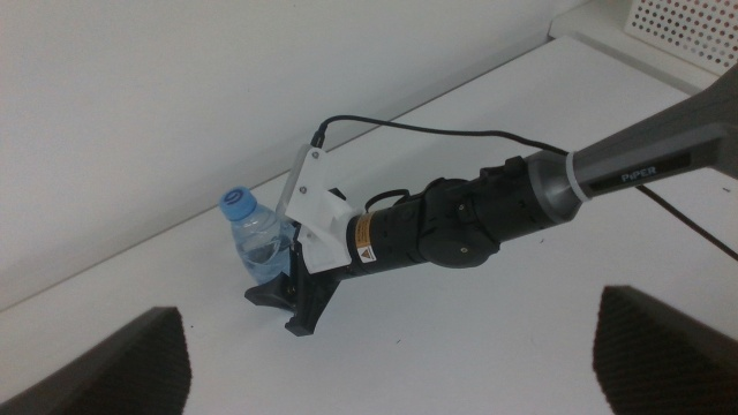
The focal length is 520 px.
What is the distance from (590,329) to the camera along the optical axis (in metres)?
0.560

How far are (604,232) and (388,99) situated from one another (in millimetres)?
395

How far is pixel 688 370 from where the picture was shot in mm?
86

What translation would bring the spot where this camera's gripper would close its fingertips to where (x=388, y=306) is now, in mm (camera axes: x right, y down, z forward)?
(11, 79, 460)

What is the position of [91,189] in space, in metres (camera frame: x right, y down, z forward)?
(-0.325, -0.023, 0.602)

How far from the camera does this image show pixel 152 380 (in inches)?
3.99

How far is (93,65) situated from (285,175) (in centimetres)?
27.3

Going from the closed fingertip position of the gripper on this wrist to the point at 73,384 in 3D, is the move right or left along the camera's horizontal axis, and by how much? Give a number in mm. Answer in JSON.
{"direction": "left", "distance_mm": 52}

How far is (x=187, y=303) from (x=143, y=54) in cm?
27.1

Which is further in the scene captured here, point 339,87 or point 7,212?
point 339,87

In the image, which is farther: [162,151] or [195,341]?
[162,151]

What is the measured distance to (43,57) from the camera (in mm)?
483

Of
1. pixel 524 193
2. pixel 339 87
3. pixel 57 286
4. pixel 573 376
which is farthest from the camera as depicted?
pixel 339 87

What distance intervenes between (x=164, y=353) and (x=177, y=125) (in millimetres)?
571

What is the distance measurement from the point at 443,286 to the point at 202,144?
353 mm

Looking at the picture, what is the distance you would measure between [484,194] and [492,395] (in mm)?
242

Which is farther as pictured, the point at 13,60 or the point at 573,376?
the point at 573,376

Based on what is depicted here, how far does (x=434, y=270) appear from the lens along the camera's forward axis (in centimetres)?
60.9

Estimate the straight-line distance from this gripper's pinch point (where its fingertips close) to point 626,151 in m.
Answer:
0.253

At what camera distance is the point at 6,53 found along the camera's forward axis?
1.507 feet

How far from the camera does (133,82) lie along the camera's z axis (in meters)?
0.560

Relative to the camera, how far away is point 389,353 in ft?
1.782

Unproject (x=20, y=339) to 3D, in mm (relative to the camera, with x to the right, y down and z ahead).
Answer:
(-371, 136, 548)

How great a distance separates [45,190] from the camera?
22.20 inches

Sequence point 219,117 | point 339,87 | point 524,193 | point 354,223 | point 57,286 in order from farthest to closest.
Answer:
point 339,87 > point 219,117 > point 57,286 > point 354,223 > point 524,193

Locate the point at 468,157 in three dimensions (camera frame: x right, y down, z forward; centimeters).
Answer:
(13.1, -7.3, 72.6)

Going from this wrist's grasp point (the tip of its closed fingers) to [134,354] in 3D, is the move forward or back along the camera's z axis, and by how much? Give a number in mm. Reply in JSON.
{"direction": "back", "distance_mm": 24}
